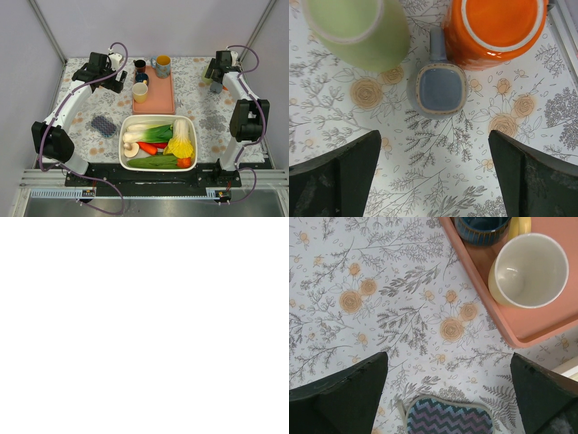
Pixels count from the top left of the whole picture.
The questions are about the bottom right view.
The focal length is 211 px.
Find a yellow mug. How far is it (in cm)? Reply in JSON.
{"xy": [531, 269], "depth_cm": 29.3}
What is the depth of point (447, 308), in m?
0.35
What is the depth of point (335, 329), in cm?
36.8
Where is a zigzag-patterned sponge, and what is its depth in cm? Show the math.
Location: (447, 423)
Opposite edges: (401, 419), (493, 419)
Span in the image = 493 − 401 = 92 px
Actual span ≈ 15.5 cm
Depth = focal length × actual span / span in the image = 211 × 15.5 / 92 = 35.5 cm
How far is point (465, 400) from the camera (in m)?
0.36
